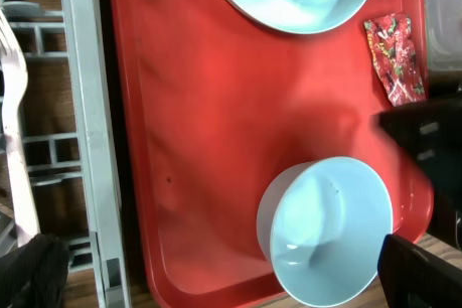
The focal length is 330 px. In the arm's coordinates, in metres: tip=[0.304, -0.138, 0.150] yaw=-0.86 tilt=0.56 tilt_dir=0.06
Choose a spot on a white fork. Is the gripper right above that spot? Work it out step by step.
White fork: pixel (11, 105)
Where the gripper would land: (147, 179)
Gap right in the image ~ -0.080 m
Gap up in the image ~ 0.049 m
Image right, in the arm's axes = (cos(yaw), sin(yaw)) = (cos(-0.86), sin(-0.86)) = (0.652, -0.758)
Image up, in the arm's axes = (-sin(yaw), cos(yaw)) = (0.758, 0.652)
Move = gap right * image right + gap up * image up = -0.080 * (0.652, -0.758) + 0.049 * (0.758, 0.652) = (-0.015, 0.093) m
Goal = tip + move = (0.304, -0.138) + (-0.015, 0.093) = (0.289, -0.045) m
Distance to move = sqrt((-0.015)**2 + 0.093**2) = 0.094 m
Lined up (within 0.02 m)? 0.094 >= 0.02, so no
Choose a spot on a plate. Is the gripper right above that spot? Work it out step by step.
Plate: pixel (292, 4)
Where the gripper would land: (147, 179)
Gap right in the image ~ 0.121 m
Gap up in the image ~ 0.144 m
Image right, in the arm's axes = (cos(yaw), sin(yaw)) = (cos(-0.86), sin(-0.86)) = (0.652, -0.758)
Image up, in the arm's axes = (-sin(yaw), cos(yaw)) = (0.758, 0.652)
Move = gap right * image right + gap up * image up = 0.121 * (0.652, -0.758) + 0.144 * (0.758, 0.652) = (0.188, 0.002) m
Goal = tip + move = (0.304, -0.138) + (0.188, 0.002) = (0.492, -0.136) m
Distance to move = sqrt(0.188**2 + 0.002**2) = 0.188 m
Lined up (within 0.02 m)? 0.188 >= 0.02, so no
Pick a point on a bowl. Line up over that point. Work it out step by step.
Bowl: pixel (328, 231)
Where the gripper would land: (147, 179)
Gap right in the image ~ 0.168 m
Gap up in the image ~ -0.058 m
Image right, in the arm's axes = (cos(yaw), sin(yaw)) = (cos(-0.86), sin(-0.86)) = (0.652, -0.758)
Image up, in the arm's axes = (-sin(yaw), cos(yaw)) = (0.758, 0.652)
Move = gap right * image right + gap up * image up = 0.168 * (0.652, -0.758) + (-0.058) * (0.758, 0.652) = (0.066, -0.165) m
Goal = tip + move = (0.304, -0.138) + (0.066, -0.165) = (0.370, -0.303) m
Distance to move = sqrt(0.066**2 + (-0.165)**2) = 0.178 m
Lined up to begin with (within 0.02 m)? 0.178 >= 0.02, so no
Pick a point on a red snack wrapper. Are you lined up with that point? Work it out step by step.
Red snack wrapper: pixel (396, 57)
Where the gripper would land: (147, 179)
Gap right in the image ~ 0.241 m
Gap up in the image ~ 0.109 m
Image right, in the arm's axes = (cos(yaw), sin(yaw)) = (cos(-0.86), sin(-0.86)) = (0.652, -0.758)
Image up, in the arm's axes = (-sin(yaw), cos(yaw)) = (0.758, 0.652)
Move = gap right * image right + gap up * image up = 0.241 * (0.652, -0.758) + 0.109 * (0.758, 0.652) = (0.240, -0.112) m
Goal = tip + move = (0.304, -0.138) + (0.240, -0.112) = (0.544, -0.250) m
Distance to move = sqrt(0.240**2 + (-0.112)**2) = 0.265 m
Lined up (within 0.02 m)? 0.265 >= 0.02, so no
